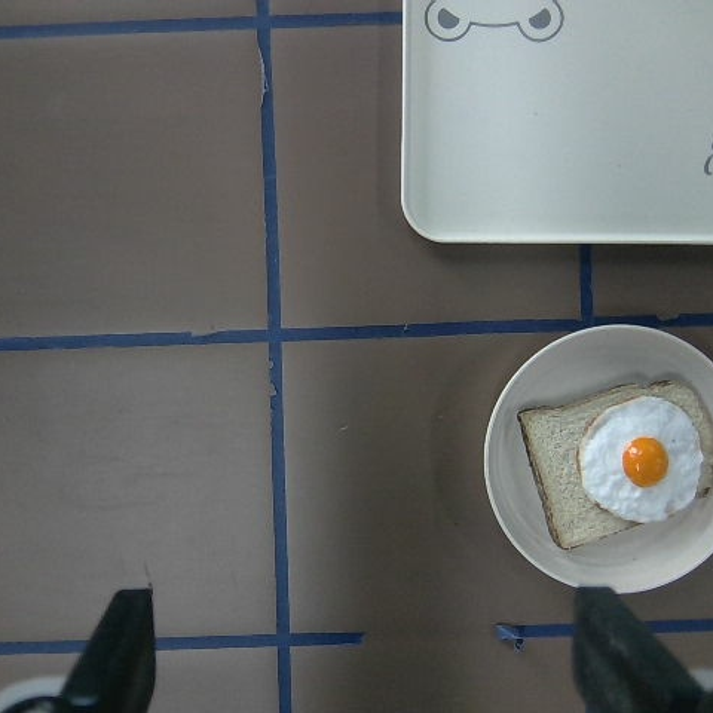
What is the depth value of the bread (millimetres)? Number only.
509
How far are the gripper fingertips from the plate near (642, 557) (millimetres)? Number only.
443
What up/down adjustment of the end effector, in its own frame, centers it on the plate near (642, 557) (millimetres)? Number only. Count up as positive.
-132
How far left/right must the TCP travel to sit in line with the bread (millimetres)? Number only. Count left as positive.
-169
